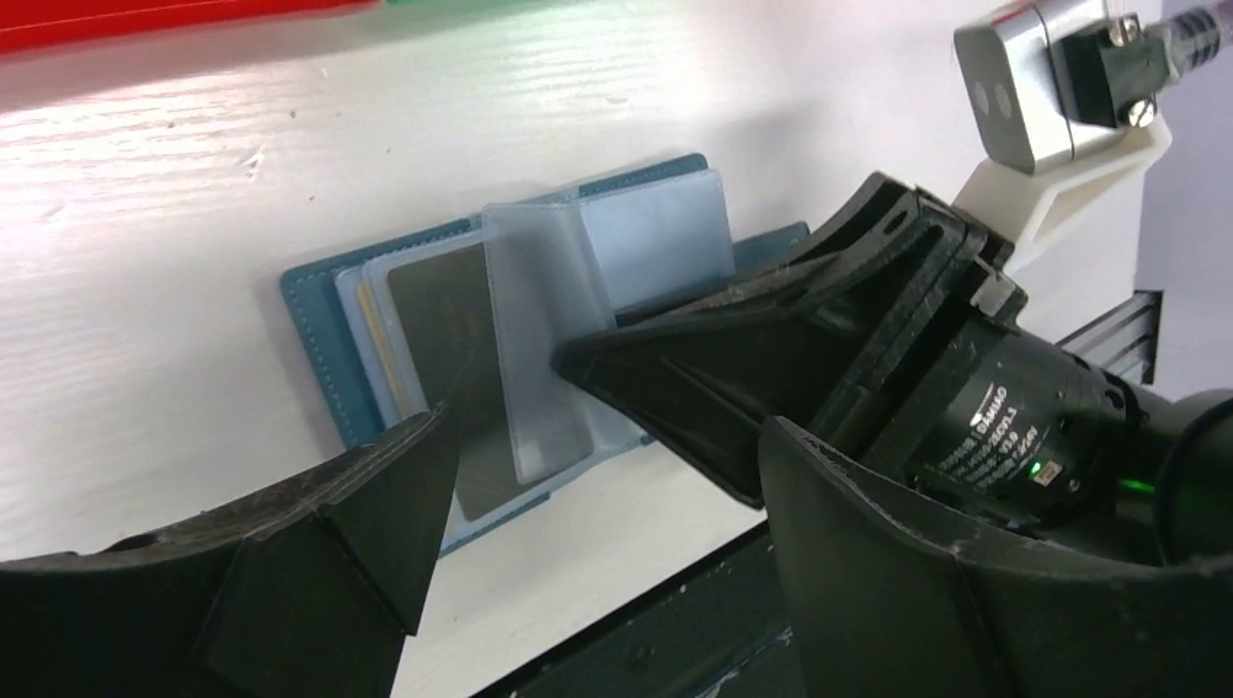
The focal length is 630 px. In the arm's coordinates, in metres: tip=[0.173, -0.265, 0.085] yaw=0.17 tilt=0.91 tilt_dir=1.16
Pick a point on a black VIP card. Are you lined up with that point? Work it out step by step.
Black VIP card: pixel (438, 287)
Where the gripper would land if lowered straight down: (486, 376)
Error right in the picture ≈ -0.014 m
Error up in the picture ≈ 0.029 m
Picture right, in the arm's axes = (cos(yaw), sin(yaw)) = (cos(0.17), sin(0.17)) = (0.986, 0.169)
Picture up, in the arm's axes = (-sin(yaw), cos(yaw)) = (-0.169, 0.986)
Move = error right * picture right + error up * picture up = -0.014 * (0.986, 0.169) + 0.029 * (-0.169, 0.986) = (-0.019, 0.026) m
Target = tip + move = (0.173, -0.265) + (-0.019, 0.026) = (0.154, -0.239) m
Length of the move = sqrt((-0.019)^2 + 0.026^2) = 0.032 m
Lined up (within 0.02 m)? 0.032 >= 0.02, so no
